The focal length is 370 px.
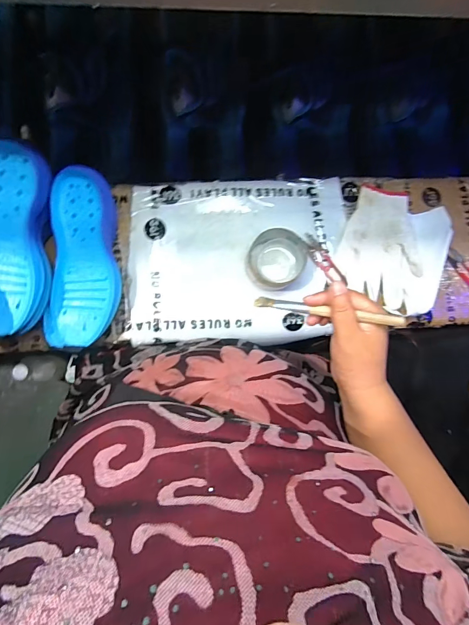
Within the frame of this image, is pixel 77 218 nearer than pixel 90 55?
Yes

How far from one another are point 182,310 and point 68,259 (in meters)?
0.172

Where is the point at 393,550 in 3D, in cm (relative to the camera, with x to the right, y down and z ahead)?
(9.8, 14.6, 22.6)

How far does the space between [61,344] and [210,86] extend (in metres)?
0.477

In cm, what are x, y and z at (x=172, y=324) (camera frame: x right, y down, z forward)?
(-9.2, 1.8, 54.8)

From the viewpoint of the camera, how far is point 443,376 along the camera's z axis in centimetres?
69.1

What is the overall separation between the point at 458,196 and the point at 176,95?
50.4 centimetres

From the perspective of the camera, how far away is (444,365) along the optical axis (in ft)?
2.266

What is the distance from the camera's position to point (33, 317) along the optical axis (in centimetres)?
48.4

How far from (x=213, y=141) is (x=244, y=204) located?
0.142m

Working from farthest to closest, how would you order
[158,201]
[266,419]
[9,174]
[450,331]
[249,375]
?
[450,331] > [158,201] > [9,174] > [249,375] > [266,419]

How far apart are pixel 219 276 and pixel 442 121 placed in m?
0.543

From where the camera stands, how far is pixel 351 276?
57.7 centimetres

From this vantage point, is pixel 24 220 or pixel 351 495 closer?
pixel 351 495

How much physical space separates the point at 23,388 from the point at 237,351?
3.546 ft

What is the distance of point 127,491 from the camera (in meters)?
0.223

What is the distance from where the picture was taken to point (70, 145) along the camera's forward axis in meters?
0.594

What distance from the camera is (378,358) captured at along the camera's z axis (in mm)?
369

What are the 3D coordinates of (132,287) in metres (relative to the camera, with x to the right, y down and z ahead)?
(-0.153, -0.038, 0.547)

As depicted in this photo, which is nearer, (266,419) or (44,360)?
(266,419)

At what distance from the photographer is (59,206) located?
486mm

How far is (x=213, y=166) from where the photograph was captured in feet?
2.065

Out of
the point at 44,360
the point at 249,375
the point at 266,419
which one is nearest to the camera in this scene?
the point at 266,419
